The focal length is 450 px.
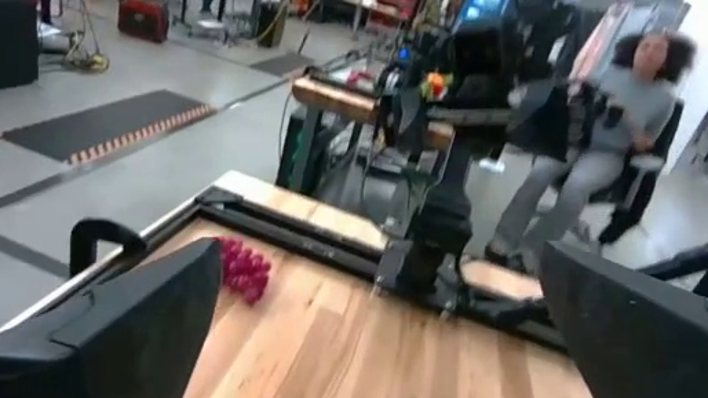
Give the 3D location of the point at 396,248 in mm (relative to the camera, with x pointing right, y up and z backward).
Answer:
(69, -82, -746)

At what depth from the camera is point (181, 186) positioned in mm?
2456

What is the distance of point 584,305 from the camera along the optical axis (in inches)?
3.57

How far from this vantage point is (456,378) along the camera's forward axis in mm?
570

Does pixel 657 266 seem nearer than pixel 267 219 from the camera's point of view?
Yes

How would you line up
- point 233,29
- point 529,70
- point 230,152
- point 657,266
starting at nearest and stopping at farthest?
point 529,70, point 657,266, point 230,152, point 233,29

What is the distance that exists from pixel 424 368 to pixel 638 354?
528 millimetres

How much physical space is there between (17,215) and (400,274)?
6.436ft

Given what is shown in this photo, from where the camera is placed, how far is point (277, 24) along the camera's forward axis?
5458 millimetres

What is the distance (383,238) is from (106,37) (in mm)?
4961

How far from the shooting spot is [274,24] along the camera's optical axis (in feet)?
17.843

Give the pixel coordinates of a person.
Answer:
[646,101]

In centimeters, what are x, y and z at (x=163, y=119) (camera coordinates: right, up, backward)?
(-137.8, 57.7, -317.4)

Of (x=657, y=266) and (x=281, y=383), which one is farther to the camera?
(x=657, y=266)

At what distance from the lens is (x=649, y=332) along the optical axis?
74 mm

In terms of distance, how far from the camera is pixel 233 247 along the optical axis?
61.7 centimetres

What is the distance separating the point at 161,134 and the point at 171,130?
9.6cm

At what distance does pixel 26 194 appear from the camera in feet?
6.713
